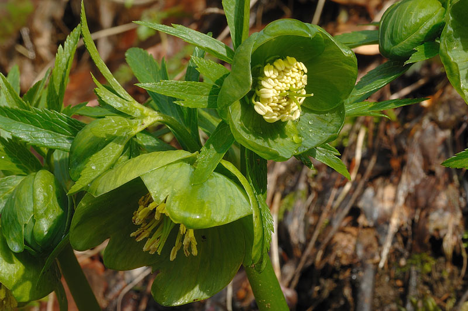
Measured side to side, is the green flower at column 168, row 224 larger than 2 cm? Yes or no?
yes
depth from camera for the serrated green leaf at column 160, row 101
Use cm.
20.0 cm
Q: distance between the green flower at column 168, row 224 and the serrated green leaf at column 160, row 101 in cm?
3.6 cm
